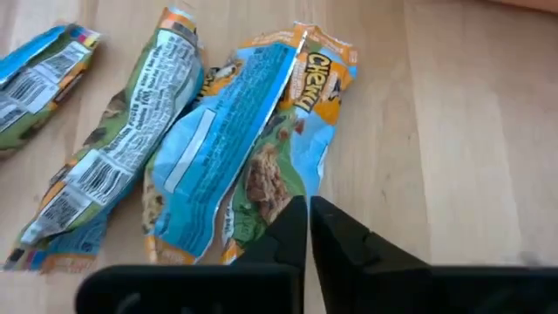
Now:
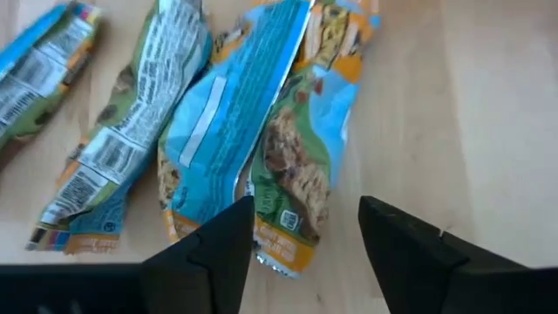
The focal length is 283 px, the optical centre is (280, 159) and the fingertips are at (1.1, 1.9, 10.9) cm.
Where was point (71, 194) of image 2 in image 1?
[53, 214]
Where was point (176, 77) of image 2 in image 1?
[168, 106]
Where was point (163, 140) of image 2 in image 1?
[150, 166]
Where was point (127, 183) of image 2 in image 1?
[110, 205]
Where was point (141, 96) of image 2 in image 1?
[132, 121]
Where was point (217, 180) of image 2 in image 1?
[199, 208]
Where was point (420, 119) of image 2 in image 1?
[390, 162]
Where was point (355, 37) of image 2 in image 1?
[335, 84]
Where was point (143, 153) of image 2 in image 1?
[129, 177]
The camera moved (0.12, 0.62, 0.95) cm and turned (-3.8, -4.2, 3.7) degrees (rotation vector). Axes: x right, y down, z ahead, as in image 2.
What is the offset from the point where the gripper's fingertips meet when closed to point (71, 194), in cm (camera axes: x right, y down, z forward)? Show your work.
Match in image 1: (53, 214)
Lens distortion: small
Without the rotation = (53, 214) rotated by (3.8, 4.2, -3.7) degrees = (91, 205)
Shift in x = 91 - 71 = 20 px
Pixels from centre = 91 - 280 = -189 px
Depth = (focal length * move right - pixels from centre * move ahead) / shift = (283 * 0.12 - (-189) * 0.95) / 20 = (33.96 - (-179.55)) / 20 = 213.51 / 20 = 10.7 cm
Right of the camera: about -8.1 cm
Down from the camera: about 1.4 cm
From the fingertips = (right, down, depth) - fingertips = (-8.1, 1.4, 10.7) - (1.1, 1.9, 10.9) = (-9.2, -0.5, -0.2) cm
Between the fingers? no
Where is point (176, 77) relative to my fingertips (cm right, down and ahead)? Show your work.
Match in image 1: (168, 106)
Lens distortion: small
Without the rotation = (168, 106) rotated by (3.8, 4.2, -3.7) degrees = (186, 95)
Shift in y = 95 - 77 = 18 px
Pixels from centre = 95 - 159 = -64 px
Depth = (focal length * move down - pixels from centre * move ahead) / shift = (283 * 0.62 - (-64) * 0.95) / 18 = (175.46 - (-60.8)) / 18 = 236.26 / 18 = 13.1 cm
Right of the camera = (x - centre x) * depth / focal length = (176 - 280) * 13.1 / 283 = -4.8 cm
Down from the camera = (y - centre y) * depth / focal length = (77 - 159) * 13.1 / 283 = -3.8 cm
From the fingertips = (right, down, depth) - fingertips = (-4.8, -3.8, 13.1) - (1.1, 1.9, 10.9) = (-5.9, -5.7, 2.2) cm
Between the fingers? no
